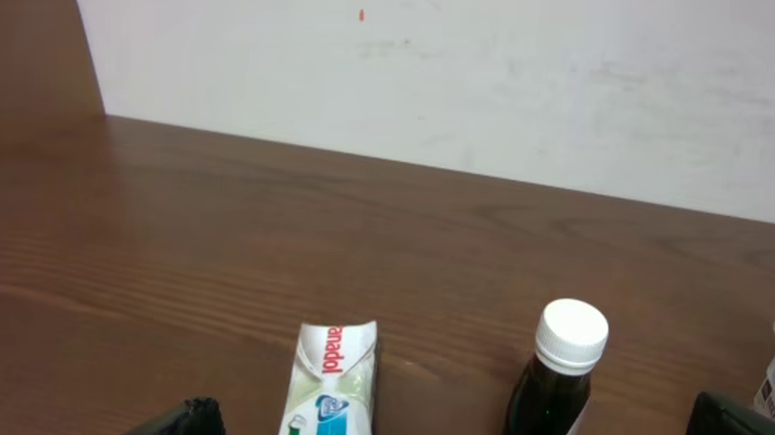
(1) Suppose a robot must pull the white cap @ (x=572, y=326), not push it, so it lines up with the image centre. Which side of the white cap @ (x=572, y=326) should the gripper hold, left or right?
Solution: Left
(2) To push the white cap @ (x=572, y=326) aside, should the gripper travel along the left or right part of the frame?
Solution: Right
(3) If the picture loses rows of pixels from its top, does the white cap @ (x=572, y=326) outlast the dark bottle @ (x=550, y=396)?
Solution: No
